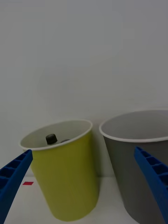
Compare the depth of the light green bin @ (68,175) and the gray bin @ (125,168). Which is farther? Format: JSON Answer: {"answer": "light green bin"}
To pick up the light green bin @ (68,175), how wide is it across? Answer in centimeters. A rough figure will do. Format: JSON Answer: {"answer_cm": 16}
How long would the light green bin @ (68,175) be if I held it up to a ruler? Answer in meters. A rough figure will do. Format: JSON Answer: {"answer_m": 0.28}
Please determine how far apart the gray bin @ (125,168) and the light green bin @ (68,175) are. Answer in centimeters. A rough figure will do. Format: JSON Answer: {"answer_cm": 13}
